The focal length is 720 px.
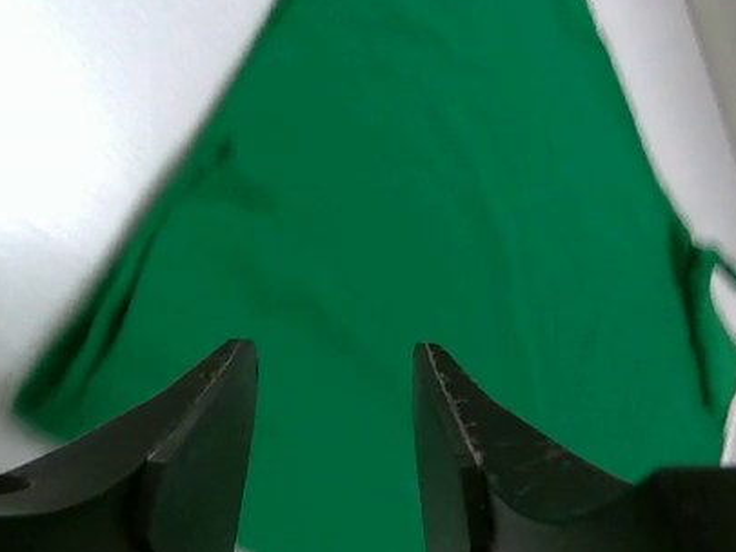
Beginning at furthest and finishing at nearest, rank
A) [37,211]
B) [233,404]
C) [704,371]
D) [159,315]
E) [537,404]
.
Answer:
[704,371]
[537,404]
[159,315]
[37,211]
[233,404]

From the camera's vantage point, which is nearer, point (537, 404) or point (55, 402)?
point (55, 402)

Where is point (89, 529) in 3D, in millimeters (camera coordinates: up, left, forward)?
(-22, 24, 60)

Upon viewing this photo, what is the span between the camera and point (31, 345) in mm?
188

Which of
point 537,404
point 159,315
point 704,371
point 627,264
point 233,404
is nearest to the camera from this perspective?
point 233,404

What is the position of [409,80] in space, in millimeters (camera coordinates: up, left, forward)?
(82, -18, 301)

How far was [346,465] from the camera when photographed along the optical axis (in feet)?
0.931

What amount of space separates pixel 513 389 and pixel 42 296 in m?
0.253

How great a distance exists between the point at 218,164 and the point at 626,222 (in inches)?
12.89

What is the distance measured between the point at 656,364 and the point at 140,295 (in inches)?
16.80

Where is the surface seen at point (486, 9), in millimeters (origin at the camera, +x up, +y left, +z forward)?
(127, -56, 341)

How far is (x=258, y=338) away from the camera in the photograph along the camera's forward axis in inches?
9.73

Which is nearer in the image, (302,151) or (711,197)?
(302,151)

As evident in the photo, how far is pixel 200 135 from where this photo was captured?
0.738ft

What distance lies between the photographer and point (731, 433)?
2.213 ft

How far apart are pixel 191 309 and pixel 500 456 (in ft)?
0.520

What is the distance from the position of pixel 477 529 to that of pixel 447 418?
0.031 metres

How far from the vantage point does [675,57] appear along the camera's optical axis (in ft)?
1.746

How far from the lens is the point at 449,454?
87mm

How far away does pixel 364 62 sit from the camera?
0.279 metres

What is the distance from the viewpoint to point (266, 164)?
245mm

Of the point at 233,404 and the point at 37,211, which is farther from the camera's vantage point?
the point at 37,211

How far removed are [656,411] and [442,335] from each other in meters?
0.284
